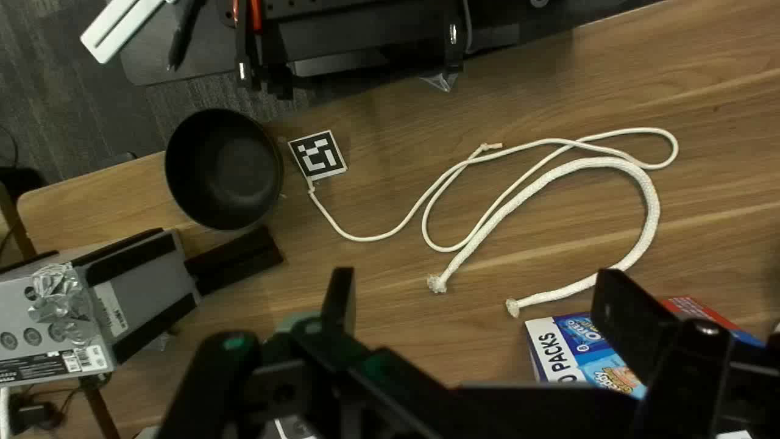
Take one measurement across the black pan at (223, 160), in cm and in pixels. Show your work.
Real size ~ 17.2 cm
Edges: (223, 110), (223, 229)
Size in the image = 229 - 110 = 119 px
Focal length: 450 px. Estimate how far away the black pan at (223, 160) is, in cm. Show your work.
Depth = focal length * real size / size in the image = 450 * 17.2 / 119 = 65.0 cm
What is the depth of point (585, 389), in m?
0.096
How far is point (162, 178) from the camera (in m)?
0.709
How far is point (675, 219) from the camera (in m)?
0.622
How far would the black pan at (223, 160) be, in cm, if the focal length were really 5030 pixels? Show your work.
Depth = focal length * real size / size in the image = 5030 * 17.2 / 119 = 727.0 cm
